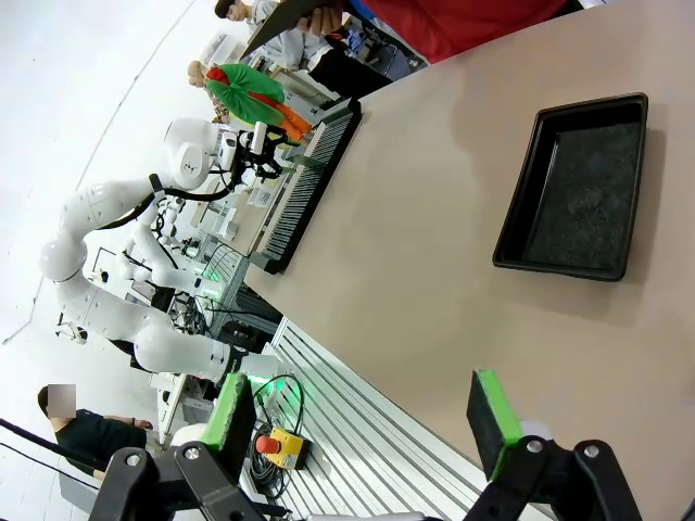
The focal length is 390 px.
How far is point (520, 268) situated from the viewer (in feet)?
1.073

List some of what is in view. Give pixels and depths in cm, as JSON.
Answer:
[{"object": "tray", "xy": [575, 183], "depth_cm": 32.8}]

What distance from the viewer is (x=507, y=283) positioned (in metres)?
0.366

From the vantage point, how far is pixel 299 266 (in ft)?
2.790

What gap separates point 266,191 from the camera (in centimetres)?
205.8

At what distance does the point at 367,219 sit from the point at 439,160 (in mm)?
170

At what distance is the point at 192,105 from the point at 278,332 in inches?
191.92

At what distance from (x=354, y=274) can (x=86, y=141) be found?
212.73 inches

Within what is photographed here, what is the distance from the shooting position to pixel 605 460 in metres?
0.077

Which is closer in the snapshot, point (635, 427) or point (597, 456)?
point (597, 456)

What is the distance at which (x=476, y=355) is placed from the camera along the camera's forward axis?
0.362 meters

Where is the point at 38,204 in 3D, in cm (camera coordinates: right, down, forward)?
(-423.9, -87.5, 408.7)

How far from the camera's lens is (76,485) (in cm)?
96.9

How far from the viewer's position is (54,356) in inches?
148.40

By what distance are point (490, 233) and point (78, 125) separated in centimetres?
569.5

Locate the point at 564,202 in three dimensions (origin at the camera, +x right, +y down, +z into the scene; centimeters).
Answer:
(20.7, -6.4, 33.3)

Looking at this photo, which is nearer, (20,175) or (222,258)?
(222,258)

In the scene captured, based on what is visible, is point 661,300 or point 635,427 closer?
point 635,427
